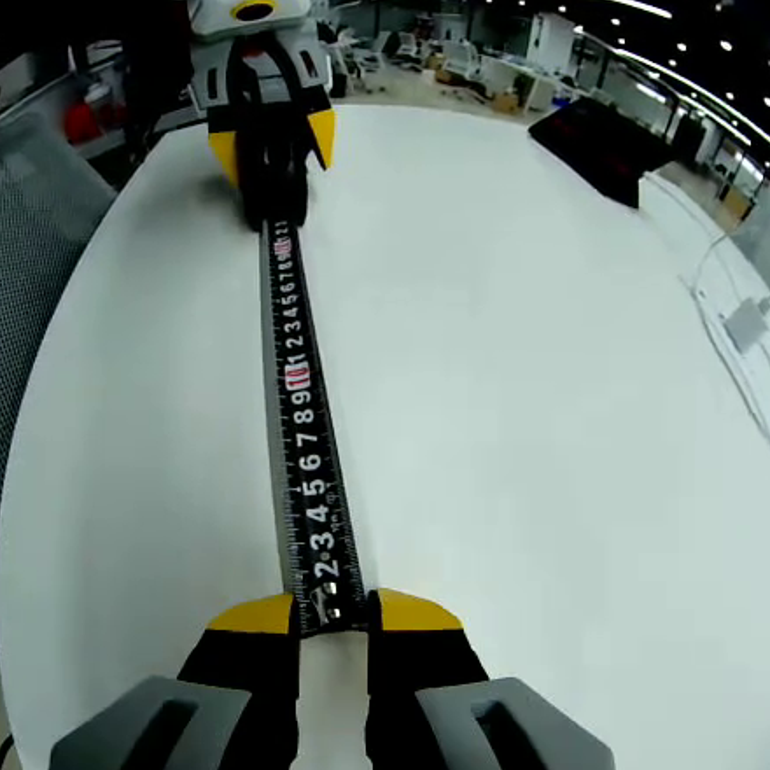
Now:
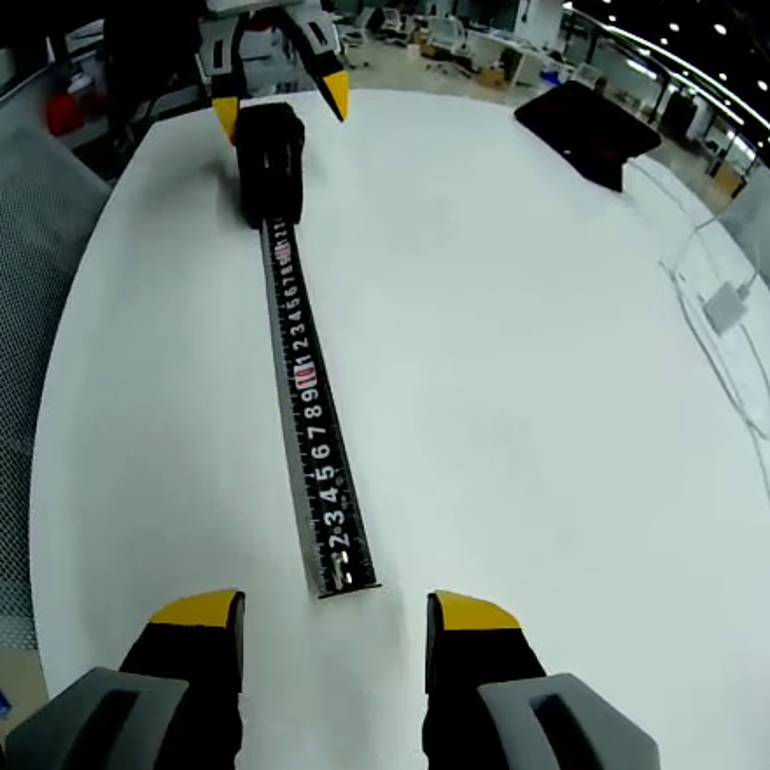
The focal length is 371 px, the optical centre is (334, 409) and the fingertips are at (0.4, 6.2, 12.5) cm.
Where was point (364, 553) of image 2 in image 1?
[357, 585]
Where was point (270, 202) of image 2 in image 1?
[272, 202]
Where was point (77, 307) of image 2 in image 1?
[70, 307]
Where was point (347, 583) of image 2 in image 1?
[334, 619]
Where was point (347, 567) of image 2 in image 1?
[335, 602]
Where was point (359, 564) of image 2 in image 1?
[350, 598]
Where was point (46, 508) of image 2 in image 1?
[16, 514]
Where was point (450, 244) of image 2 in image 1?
[461, 253]
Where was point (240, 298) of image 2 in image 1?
[235, 306]
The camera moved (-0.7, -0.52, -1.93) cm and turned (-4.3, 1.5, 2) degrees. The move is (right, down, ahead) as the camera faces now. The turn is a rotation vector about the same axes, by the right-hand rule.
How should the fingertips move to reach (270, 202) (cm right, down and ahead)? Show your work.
Same point in image 1: (272, 202)
Lens distortion: too large to triangulate
Depth: about 24.5 cm
Right of the camera: about -4.8 cm
Down from the camera: about -15.6 cm
From the fingertips = (right, down, depth) - fingertips = (-4.8, -15.6, 24.5) - (0.4, 6.2, 12.5) = (-5.2, -21.8, 12.0) cm
Between the fingers? no
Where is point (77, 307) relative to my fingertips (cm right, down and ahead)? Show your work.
Same point in image 1: (70, 307)
Lens distortion: too large to triangulate
Depth: about 22.0 cm
Right of the camera: about -19.0 cm
Down from the camera: about -7.6 cm
From the fingertips = (right, down, depth) - fingertips = (-19.0, -7.6, 22.0) - (0.4, 6.2, 12.5) = (-19.4, -13.8, 9.5) cm
Between the fingers? no
